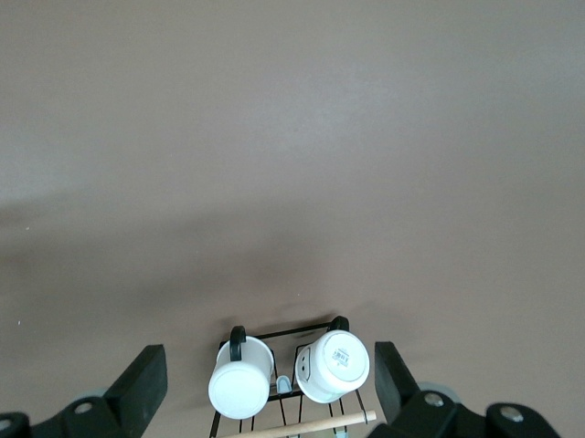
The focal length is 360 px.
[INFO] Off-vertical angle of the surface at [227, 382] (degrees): 81
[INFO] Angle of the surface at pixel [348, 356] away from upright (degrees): 48
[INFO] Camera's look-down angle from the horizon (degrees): 79
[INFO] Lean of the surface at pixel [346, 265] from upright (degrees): 90
